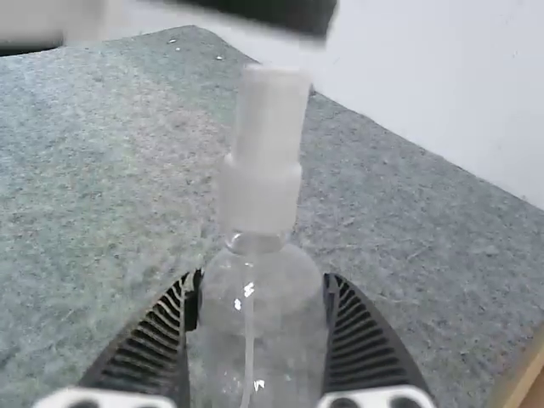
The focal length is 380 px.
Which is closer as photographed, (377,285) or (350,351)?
(350,351)

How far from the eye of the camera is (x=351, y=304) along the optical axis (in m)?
0.110

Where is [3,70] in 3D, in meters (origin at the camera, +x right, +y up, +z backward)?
(-0.321, 0.156, -0.443)

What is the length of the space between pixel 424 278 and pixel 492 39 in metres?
0.244

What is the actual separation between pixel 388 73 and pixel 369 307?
1.348ft

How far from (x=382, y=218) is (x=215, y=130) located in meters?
0.200

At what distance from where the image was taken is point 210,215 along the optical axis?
324 millimetres

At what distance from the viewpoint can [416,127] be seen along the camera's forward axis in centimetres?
46.0

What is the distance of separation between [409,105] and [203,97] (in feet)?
0.807

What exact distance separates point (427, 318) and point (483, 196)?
0.177 meters

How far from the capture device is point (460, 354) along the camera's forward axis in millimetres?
269

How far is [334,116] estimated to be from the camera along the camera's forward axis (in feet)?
1.583

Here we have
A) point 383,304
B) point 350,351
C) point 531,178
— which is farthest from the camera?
point 531,178

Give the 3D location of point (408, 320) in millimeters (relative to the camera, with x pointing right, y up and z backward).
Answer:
(94, -85, -283)

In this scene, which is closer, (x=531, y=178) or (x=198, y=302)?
(x=198, y=302)

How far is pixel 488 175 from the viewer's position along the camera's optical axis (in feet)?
1.398

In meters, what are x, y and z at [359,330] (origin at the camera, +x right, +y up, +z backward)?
(0.020, -0.032, -0.098)

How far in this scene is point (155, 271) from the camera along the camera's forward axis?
276mm

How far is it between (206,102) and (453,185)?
29.4 cm

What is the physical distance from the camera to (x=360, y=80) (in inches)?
19.08

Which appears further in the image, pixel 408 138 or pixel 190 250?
pixel 408 138

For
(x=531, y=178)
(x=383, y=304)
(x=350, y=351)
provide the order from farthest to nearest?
(x=531, y=178)
(x=383, y=304)
(x=350, y=351)

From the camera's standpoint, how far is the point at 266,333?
0.122 metres
